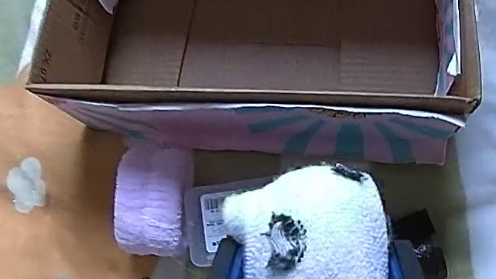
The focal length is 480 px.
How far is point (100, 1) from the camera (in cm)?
38.5
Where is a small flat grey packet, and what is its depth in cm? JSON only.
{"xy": [205, 225], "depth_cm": 32.3}
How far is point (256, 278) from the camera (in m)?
0.101
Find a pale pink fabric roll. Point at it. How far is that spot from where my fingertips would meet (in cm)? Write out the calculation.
Where the fingertips would meet: at (315, 265), depth: about 12.9 cm
Pale pink fabric roll: at (151, 211), depth: about 31.8 cm
Ahead = object depth - fingertip depth = 31.8 - 12.9 = 18.9 cm
Right of the fingertips: about -11.4 cm
Down from the fingertips: about 1.8 cm
Straight-line distance = sqrt(ahead^2 + right^2 + down^2) = sqrt(18.9^2 + (-11.4)^2 + 1.8^2) = 22.1 cm
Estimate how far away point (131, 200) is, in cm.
32.0
